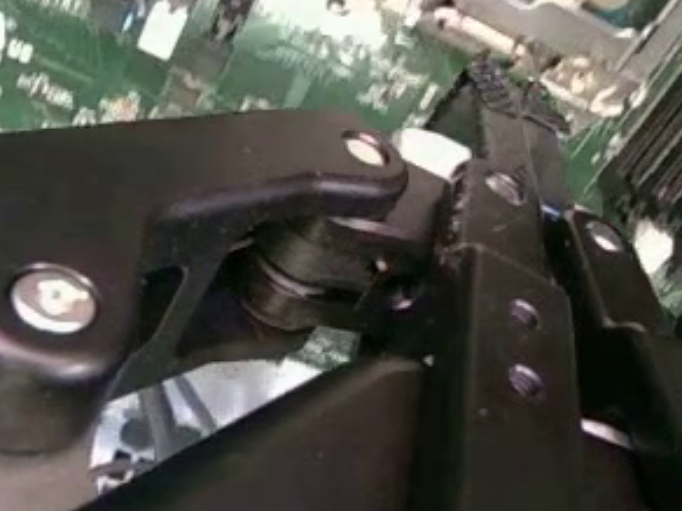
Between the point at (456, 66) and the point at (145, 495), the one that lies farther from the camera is the point at (456, 66).
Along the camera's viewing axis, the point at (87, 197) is 8.4 centimeters out.
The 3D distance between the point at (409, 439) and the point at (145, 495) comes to 2.3 centimeters.
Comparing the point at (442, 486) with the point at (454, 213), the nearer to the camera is the point at (442, 486).
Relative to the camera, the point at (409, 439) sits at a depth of 7.9 centimeters.
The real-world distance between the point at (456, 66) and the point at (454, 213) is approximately 8.9 centimeters.
